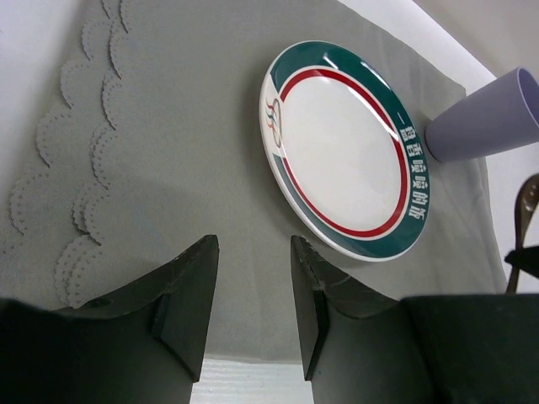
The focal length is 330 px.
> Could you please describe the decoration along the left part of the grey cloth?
It has overlapping scalloped edges lined with small dotted perforations.
> Which one is the hand closer to, the plate near 345,151 or the cup near 488,118?
The plate
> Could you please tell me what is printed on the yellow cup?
The cup is actually purple, with no visible print.
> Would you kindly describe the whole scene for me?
A dish and a plain drinking vessel rest on a cloth spread over a pale surface, with part of a brown utensil visible at the right edge. The dark jaws of a gripper reach in from the bottom of the view.
